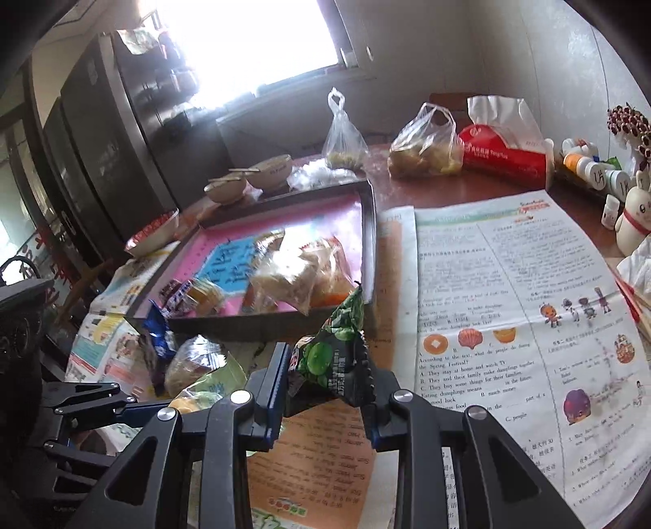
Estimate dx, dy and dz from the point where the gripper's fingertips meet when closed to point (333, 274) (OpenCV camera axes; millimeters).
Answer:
(7, -44, 60)

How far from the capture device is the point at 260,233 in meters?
0.349

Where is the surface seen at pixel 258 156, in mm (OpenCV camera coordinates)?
(-375, -758, 1302)

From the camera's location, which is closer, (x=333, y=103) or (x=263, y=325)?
(x=263, y=325)

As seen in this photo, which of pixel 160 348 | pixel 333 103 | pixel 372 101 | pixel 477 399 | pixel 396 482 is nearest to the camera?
pixel 396 482

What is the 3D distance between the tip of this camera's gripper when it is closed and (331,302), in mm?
55

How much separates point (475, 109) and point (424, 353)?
441mm

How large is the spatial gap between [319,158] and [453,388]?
0.693 m

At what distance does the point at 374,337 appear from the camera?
0.608 ft

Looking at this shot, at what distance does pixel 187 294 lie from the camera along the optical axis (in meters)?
0.240

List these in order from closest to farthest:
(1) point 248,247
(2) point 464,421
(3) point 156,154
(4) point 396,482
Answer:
(2) point 464,421 → (4) point 396,482 → (1) point 248,247 → (3) point 156,154

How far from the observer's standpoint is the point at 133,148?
0.665 metres

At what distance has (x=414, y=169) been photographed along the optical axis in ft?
1.250

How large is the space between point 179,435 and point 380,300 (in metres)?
0.181

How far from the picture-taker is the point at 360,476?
115 millimetres

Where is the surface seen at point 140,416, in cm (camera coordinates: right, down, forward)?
(-12.5, 9.0, 12.0)

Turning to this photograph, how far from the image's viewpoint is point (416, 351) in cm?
16.6

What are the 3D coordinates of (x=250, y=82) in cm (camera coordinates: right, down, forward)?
(-41.6, -116.3, 104.6)

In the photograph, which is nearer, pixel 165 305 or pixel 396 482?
pixel 396 482

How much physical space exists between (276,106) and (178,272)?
121.5 cm

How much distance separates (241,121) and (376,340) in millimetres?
1471

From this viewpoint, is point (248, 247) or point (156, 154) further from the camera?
point (156, 154)

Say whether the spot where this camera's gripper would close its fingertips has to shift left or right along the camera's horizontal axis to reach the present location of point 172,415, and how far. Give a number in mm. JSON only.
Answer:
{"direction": "left", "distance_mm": 52}

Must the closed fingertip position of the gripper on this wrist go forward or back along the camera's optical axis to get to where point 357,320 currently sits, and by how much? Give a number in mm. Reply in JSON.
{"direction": "back", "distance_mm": 29}

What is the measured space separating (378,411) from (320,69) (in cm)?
148.3

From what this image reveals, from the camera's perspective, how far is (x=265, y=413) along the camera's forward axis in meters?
0.076

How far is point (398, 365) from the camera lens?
0.163 metres
